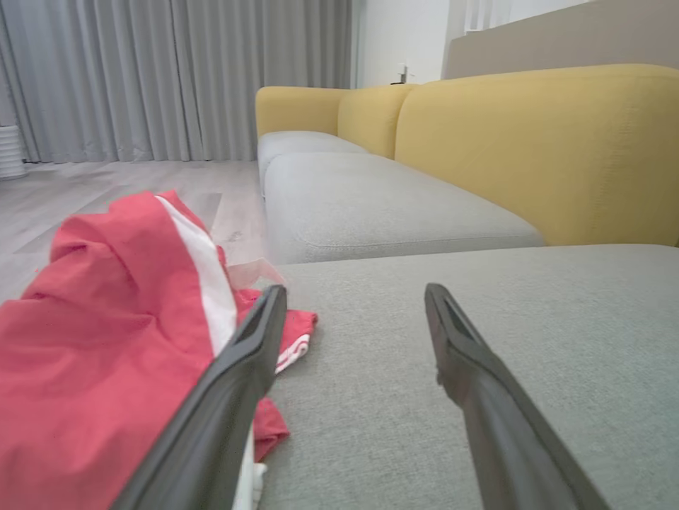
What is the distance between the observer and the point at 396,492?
0.175 meters

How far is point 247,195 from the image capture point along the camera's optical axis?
7.390ft

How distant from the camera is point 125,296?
0.699 feet

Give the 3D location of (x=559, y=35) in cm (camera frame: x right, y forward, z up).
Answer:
(71.5, 108.9, 71.6)

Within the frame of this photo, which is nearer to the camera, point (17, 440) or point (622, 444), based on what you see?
point (17, 440)

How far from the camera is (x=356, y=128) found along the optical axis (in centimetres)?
220.7

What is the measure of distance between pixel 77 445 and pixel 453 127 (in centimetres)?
124.0

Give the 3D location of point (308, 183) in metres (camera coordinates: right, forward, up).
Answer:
(-0.084, 0.949, 0.192)

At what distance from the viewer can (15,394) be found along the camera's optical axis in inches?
6.71

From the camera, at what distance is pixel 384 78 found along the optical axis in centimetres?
259.8

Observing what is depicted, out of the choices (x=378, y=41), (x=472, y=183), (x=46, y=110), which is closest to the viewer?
(x=472, y=183)

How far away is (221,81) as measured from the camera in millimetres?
3273

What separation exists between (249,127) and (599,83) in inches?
128.26

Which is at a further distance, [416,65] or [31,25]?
[31,25]

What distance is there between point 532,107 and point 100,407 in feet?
3.199

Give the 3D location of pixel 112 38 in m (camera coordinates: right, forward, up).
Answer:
(-1.905, 2.962, 1.814)

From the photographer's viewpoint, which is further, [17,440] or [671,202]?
[671,202]

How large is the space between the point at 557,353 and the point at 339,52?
12.301 feet

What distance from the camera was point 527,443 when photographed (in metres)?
0.058

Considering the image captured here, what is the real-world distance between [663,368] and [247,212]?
1.843 m

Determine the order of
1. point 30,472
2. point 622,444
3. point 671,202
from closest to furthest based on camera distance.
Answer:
1. point 30,472
2. point 622,444
3. point 671,202

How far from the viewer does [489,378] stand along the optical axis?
0.072m

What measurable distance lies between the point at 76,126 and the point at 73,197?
58.97 inches
